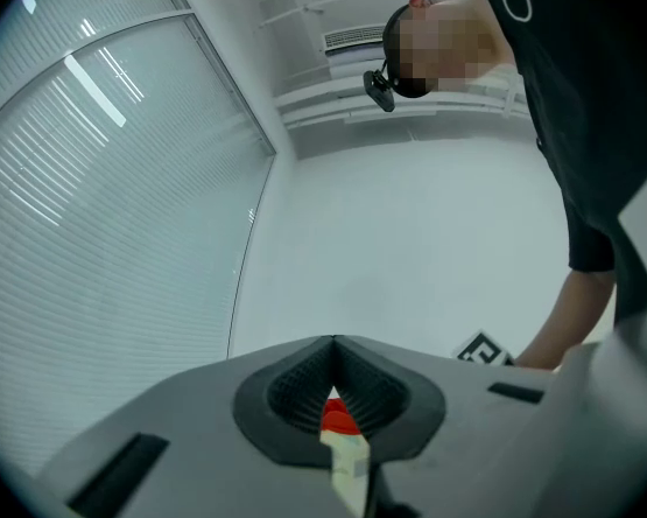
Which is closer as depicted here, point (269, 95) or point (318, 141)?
point (269, 95)

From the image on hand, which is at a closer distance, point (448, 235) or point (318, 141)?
point (448, 235)

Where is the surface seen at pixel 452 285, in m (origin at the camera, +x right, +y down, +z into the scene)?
(0.671, 0.145, 0.789)

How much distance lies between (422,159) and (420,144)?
0.21 m

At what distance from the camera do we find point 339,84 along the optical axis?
0.97m

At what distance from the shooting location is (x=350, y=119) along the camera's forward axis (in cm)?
128.1

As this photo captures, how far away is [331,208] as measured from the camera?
47.20 inches

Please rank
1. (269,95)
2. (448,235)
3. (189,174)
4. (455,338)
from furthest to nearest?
(269,95) → (448,235) → (455,338) → (189,174)

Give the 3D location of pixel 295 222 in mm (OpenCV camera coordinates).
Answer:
(-205, -266, 1249)

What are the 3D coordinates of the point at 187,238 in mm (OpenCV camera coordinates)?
(-539, -74, 593)

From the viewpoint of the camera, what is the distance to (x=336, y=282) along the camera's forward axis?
0.99m

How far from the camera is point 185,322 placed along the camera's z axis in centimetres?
55.9

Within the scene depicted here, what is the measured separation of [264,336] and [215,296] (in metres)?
0.40

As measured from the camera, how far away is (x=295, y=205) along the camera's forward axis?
1311mm

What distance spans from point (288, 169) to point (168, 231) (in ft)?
3.70

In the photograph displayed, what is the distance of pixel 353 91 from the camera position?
1.04 m

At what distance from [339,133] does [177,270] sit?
1.80 meters

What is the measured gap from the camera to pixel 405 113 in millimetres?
1136

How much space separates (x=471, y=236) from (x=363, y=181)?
0.82 meters

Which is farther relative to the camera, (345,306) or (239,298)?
(345,306)

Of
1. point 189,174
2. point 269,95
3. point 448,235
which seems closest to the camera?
point 189,174

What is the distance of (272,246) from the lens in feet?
3.67

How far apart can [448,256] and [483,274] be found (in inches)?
8.75
